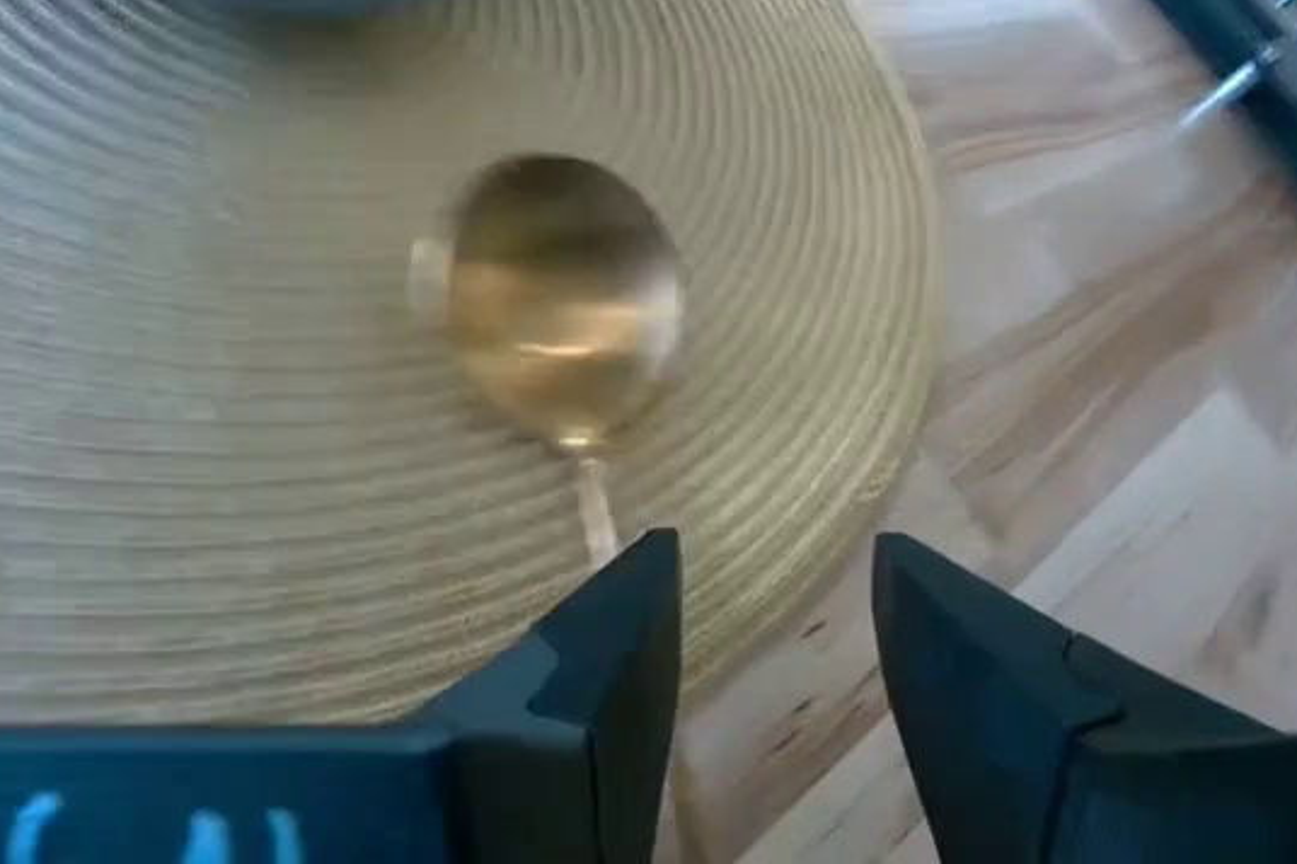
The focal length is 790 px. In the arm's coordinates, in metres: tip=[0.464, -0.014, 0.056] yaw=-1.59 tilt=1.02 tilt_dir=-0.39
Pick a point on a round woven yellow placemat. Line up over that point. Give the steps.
Round woven yellow placemat: pixel (260, 533)
Going straight down, the gripper lands at: (661, 649)
Offset right in the image ≈ -0.067 m
Offset up in the image ≈ 0.009 m
Image right, in the arm's axes = (cos(yaw), sin(yaw)) = (cos(-1.59), sin(-1.59)) = (-0.019, -1.000)
Image up, in the arm's axes = (-sin(yaw), cos(yaw)) = (1.000, -0.019)
Move = offset right × image right + offset up × image up = -0.067 × (-0.019, -1.000) + 0.009 × (1.000, -0.019) = (0.010, 0.067) m
New position = tip + move = (0.464, -0.014) + (0.010, 0.067) = (0.474, 0.053) m
Distance to move = √(0.010² + 0.067²) = 0.068 m
Lined up to begin with (within 0.02 m)? 0.068 ≥ 0.02, so no
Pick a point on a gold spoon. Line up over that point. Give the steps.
Gold spoon: pixel (550, 267)
Going straight down, the gripper lands at: (661, 649)
Offset right in the image ≈ -0.032 m
Offset up in the image ≈ 0.071 m
Image right, in the arm's axes = (cos(yaw), sin(yaw)) = (cos(-1.59), sin(-1.59)) = (-0.019, -1.000)
Image up, in the arm's axes = (-sin(yaw), cos(yaw)) = (1.000, -0.019)
Move = offset right × image right + offset up × image up = -0.032 × (-0.019, -1.000) + 0.071 × (1.000, -0.019) = (0.072, 0.031) m
New position = tip + move = (0.464, -0.014) + (0.072, 0.031) = (0.536, 0.017) m
Distance to move = √(0.072² + 0.031²) = 0.078 m
Lined up to begin with (within 0.02 m)? 0.078 ≥ 0.02, so no
